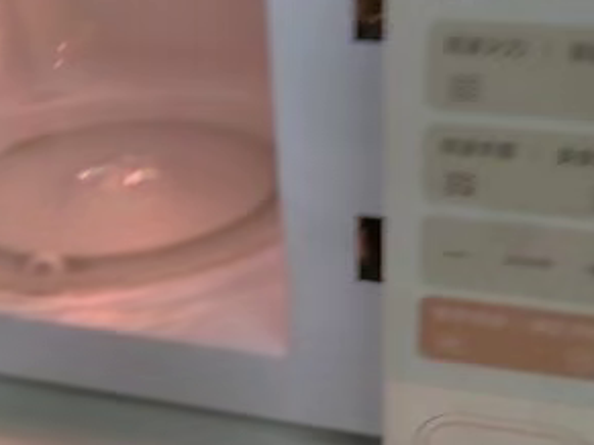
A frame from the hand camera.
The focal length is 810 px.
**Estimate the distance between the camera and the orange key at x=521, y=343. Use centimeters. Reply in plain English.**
Looks like 23.0 cm.

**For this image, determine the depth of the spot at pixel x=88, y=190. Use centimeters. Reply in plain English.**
It's about 43.4 cm away.

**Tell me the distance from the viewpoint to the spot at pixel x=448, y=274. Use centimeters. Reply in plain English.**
Roughly 22.7 cm from the viewpoint.

